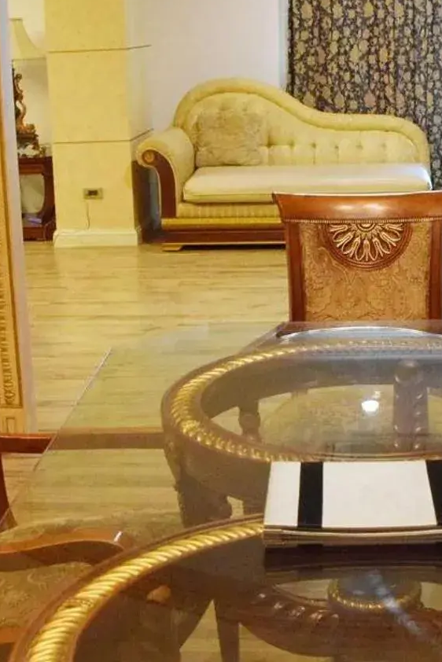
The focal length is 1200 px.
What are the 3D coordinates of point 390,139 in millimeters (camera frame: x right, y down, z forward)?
(1154, -1307, 8088)

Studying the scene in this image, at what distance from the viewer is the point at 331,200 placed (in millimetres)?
3237

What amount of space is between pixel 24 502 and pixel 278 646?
72cm

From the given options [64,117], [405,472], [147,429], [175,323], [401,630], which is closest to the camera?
[401,630]

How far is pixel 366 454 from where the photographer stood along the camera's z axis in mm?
2166

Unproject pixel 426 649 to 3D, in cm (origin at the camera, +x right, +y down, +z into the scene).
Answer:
(26, 40, 151)

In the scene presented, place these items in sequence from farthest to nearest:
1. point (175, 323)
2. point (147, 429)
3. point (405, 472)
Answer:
point (175, 323) > point (147, 429) > point (405, 472)

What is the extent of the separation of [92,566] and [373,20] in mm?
6996

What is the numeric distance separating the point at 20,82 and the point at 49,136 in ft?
1.34

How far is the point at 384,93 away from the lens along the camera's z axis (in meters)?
8.32

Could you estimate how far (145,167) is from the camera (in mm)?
7909

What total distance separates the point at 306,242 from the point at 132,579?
5.56 ft

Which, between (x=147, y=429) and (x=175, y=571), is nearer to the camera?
(x=175, y=571)

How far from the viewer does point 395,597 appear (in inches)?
64.1

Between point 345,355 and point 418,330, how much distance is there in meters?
0.34

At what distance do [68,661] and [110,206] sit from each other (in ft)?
21.3

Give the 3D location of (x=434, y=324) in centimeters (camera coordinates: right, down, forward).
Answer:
(54, -2, 303)

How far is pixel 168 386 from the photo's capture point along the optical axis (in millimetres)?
2502

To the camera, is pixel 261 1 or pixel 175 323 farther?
pixel 261 1

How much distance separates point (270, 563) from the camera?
170 centimetres

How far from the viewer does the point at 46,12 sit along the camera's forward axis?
7.68 metres

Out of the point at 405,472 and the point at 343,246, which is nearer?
the point at 405,472

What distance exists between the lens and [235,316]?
5.91 m
